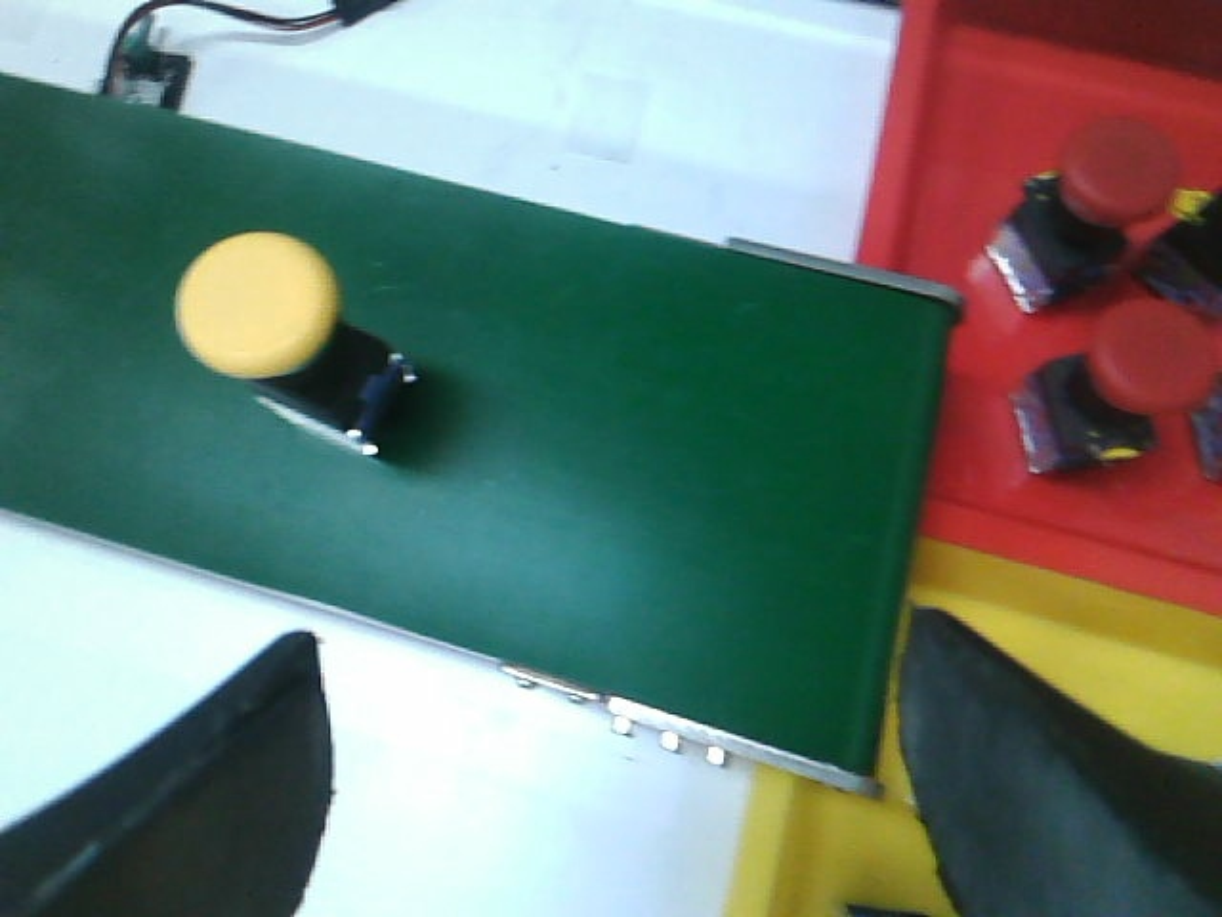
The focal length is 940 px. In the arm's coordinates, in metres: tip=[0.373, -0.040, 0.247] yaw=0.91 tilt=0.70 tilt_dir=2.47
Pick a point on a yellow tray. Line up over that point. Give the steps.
Yellow tray: pixel (860, 841)
Going straight down, the gripper lands at: (622, 746)
Error right in the image: about 0.081 m
Error up in the image: about -0.032 m
Image right, in the arm's axes = (cos(yaw), sin(yaw)) = (cos(0.91), sin(0.91)) = (0.614, 0.790)
Image up, in the arm's axes = (-sin(yaw), cos(yaw)) = (-0.790, 0.614)
Move = error right * image right + error up * image up = 0.081 * (0.614, 0.790) + (-0.032) * (-0.790, 0.614) = (0.075, 0.044) m
Goal = tip + move = (0.373, -0.040) + (0.075, 0.044) = (0.448, 0.004) m
Length of the move = sqrt(0.075^2 + 0.044^2) = 0.087 m
Lined up before moving (within 0.02 m)? 0.087 >= 0.02, so no
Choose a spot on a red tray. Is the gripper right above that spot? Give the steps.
Red tray: pixel (978, 383)
Going straight down, the gripper lands at: (622, 746)
Error right in the image: about 0.143 m
Error up in the image: about 0.132 m
Image right, in the arm's axes = (cos(yaw), sin(yaw)) = (cos(0.91), sin(0.91)) = (0.614, 0.790)
Image up, in the arm's axes = (-sin(yaw), cos(yaw)) = (-0.790, 0.614)
Move = error right * image right + error up * image up = 0.143 * (0.614, 0.790) + 0.132 * (-0.790, 0.614) = (-0.016, 0.194) m
Goal = tip + move = (0.373, -0.040) + (-0.016, 0.194) = (0.357, 0.154) m
Length of the move = sqrt((-0.016)^2 + 0.194^2) = 0.195 m
Lined up (within 0.02 m)? 0.195 >= 0.02, so no
